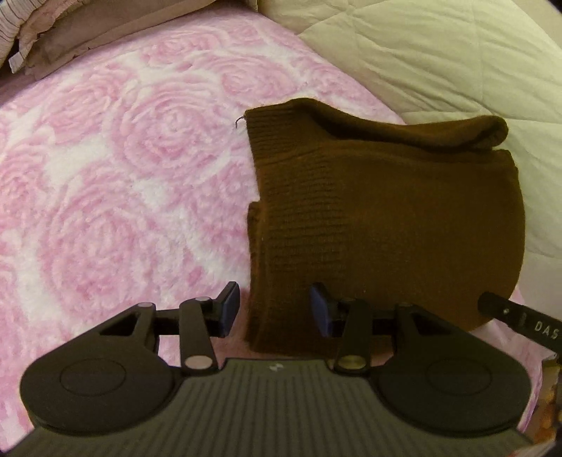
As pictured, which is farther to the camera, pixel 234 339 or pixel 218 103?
pixel 218 103

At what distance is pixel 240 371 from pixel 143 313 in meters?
0.048

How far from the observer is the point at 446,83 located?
8.69 inches

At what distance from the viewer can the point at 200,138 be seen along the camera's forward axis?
22.8 centimetres

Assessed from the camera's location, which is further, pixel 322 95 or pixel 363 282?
pixel 322 95

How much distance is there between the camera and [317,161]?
0.620 feet

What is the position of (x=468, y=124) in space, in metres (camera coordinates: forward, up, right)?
(0.183, 0.093, 0.180)

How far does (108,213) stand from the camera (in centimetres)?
18.3

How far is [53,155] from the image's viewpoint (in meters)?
0.193

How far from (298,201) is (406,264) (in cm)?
8.8

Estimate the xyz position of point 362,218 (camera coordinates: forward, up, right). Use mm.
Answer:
(170, 4, 59)

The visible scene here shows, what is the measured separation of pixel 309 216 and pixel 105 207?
0.533 ft

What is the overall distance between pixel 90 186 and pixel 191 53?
218 millimetres

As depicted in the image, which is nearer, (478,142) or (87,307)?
(87,307)

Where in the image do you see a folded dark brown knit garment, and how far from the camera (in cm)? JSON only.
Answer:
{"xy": [379, 218], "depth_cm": 17.3}

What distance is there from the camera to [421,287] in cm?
16.4

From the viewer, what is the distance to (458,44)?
189 mm

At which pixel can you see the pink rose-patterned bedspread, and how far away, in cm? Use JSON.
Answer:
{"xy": [116, 183], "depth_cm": 19.5}

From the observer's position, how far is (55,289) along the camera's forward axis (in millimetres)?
149
